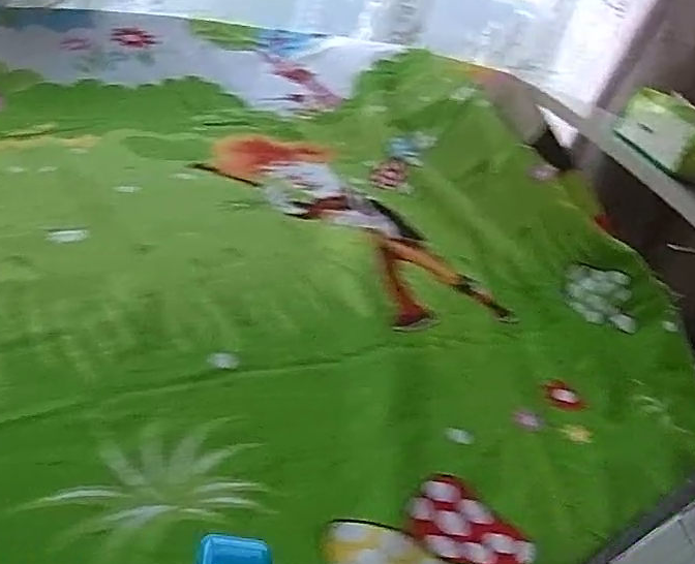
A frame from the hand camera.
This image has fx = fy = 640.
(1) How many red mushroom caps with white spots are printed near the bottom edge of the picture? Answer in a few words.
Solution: Just one
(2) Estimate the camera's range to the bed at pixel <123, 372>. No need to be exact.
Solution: 26 cm
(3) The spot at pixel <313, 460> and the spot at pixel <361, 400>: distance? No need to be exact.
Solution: 5 cm
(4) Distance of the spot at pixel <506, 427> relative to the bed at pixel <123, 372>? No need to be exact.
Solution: 20 cm
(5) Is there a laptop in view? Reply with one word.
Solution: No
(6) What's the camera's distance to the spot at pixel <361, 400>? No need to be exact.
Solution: 30 cm
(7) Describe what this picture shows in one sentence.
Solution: A blurry view of a bright green sheet, apparently spread over a bed, printed with a cartoon figure, flowers and spotted mushrooms, with a pale curtain behind it and a shelf on the right.
